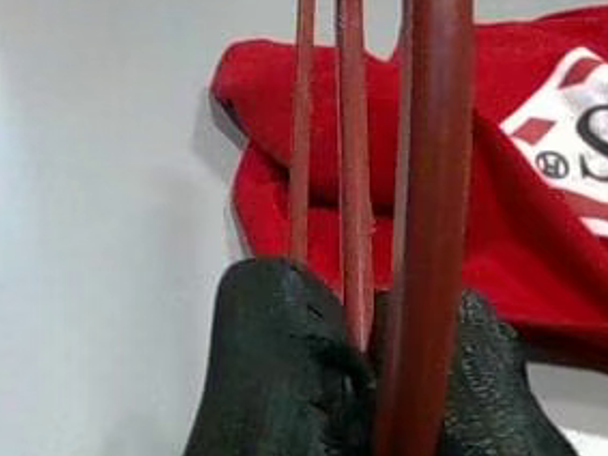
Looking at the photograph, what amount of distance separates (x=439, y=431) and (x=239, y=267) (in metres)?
0.035

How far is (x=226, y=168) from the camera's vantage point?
41.7cm

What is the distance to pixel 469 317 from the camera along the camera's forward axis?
0.258ft

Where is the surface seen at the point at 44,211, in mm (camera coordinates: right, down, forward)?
(-112, -7, 368)

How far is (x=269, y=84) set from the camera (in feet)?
1.360

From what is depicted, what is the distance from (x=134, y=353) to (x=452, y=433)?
239mm

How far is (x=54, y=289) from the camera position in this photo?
1.047 feet

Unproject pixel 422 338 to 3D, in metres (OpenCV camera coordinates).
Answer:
(0.008, 0.008, 0.060)

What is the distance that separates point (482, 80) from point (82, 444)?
0.776ft

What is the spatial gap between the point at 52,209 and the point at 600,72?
0.245 meters

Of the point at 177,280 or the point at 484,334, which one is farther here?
the point at 177,280

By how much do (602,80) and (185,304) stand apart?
8.01 inches

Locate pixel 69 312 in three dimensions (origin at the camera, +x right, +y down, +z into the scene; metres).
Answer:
(-0.084, 0.030, 0.308)

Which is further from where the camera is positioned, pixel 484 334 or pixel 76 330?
pixel 76 330

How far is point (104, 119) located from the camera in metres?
0.458

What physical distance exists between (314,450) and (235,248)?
0.295 meters

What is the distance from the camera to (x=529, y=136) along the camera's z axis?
0.360m

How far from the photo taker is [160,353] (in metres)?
0.292

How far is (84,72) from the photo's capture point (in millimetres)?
515

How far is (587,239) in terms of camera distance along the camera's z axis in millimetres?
313
